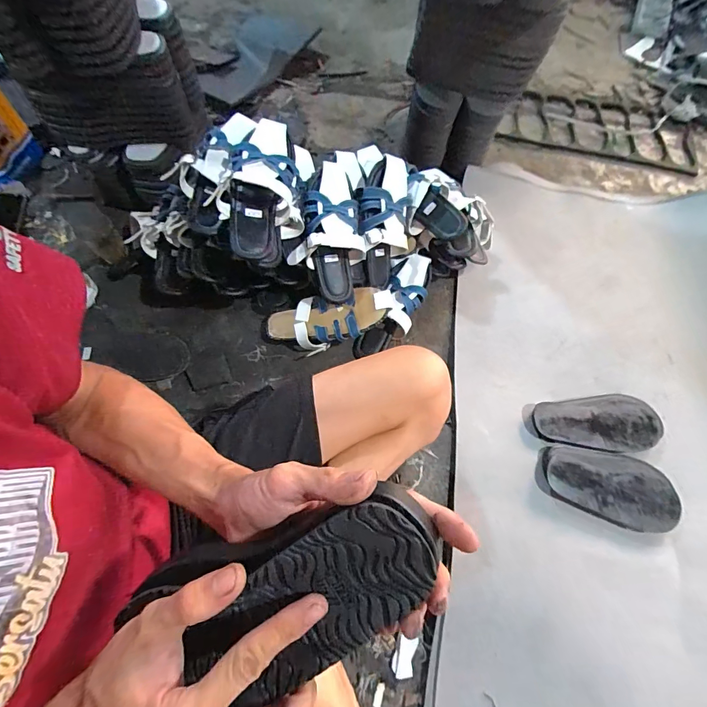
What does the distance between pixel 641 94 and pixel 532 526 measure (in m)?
1.28

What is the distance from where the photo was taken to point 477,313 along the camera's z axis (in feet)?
2.56

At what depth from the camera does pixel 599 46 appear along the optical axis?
1169 millimetres

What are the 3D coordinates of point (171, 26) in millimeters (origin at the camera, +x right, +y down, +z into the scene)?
(-310, -556, 638)

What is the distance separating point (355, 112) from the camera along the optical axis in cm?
100.7

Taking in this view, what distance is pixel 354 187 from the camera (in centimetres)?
69.9

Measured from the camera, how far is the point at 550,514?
61.2 centimetres

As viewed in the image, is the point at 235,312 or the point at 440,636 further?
the point at 235,312

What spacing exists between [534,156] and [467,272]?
0.41 meters

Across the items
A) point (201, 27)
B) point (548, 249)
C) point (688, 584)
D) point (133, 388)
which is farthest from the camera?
point (201, 27)

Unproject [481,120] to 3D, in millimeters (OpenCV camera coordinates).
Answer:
(269, -489, 789)

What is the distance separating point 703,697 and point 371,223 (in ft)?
2.87

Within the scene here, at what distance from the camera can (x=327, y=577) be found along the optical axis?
221mm

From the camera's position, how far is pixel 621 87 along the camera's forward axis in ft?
3.65

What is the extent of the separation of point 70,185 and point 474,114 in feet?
2.97

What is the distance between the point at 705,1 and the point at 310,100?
4.096 feet

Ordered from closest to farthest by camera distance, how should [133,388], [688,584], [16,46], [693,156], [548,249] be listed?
[133,388], [16,46], [688,584], [548,249], [693,156]

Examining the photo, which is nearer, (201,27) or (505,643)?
(505,643)

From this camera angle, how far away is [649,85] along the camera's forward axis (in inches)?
43.83

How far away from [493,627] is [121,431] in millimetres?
576

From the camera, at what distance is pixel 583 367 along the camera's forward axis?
73.2 cm

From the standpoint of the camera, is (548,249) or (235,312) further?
(548,249)

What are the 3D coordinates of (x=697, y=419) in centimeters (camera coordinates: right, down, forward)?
(63.1, 12.2, 68.8)
